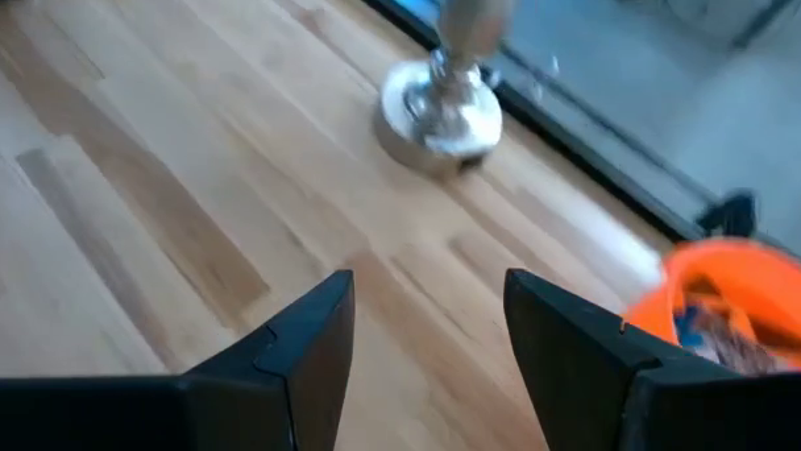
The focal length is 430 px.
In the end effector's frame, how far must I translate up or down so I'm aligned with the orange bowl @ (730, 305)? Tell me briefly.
It's 12.3 centimetres down in the gripper's frame.
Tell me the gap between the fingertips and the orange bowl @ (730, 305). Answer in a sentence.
The gap from the gripper tips to the orange bowl @ (730, 305) is around 32.9 centimetres.
